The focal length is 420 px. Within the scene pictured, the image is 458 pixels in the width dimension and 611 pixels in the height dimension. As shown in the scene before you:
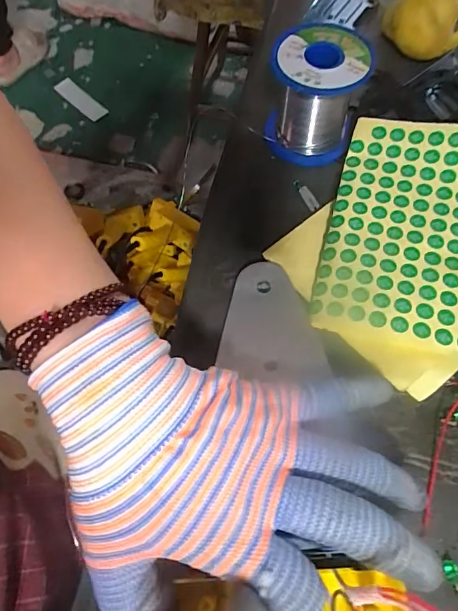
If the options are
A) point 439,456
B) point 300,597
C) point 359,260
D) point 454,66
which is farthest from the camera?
point 454,66

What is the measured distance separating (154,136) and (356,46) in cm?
120.1

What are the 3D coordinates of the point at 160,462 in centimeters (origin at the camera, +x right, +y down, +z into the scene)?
(-2.7, 6.1, 16.2)

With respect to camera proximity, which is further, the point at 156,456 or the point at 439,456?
the point at 439,456

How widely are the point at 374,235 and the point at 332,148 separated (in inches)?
3.43

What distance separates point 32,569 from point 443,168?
362 mm

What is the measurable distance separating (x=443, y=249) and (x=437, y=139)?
0.256 feet

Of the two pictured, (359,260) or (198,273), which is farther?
(198,273)

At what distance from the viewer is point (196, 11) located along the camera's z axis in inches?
36.13

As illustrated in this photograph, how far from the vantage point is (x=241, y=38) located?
1422mm

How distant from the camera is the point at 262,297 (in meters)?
0.256

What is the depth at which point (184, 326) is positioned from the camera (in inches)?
10.36

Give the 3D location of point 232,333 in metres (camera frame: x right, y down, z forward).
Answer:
(0.002, 0.016, 0.248)

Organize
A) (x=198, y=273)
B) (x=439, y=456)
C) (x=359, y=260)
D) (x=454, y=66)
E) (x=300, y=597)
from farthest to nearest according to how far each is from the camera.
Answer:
(x=454, y=66), (x=198, y=273), (x=359, y=260), (x=439, y=456), (x=300, y=597)

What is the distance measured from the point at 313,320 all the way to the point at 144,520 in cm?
14.0

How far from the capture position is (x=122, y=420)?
16.3cm

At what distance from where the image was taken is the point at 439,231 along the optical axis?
259mm

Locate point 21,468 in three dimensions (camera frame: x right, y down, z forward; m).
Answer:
(-0.141, 0.111, 0.285)

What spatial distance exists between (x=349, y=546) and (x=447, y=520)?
0.084 meters

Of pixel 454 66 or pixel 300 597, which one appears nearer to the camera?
pixel 300 597

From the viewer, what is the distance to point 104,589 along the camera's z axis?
6.64 inches

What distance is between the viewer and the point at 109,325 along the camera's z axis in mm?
172

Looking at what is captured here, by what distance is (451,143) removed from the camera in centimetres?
27.2
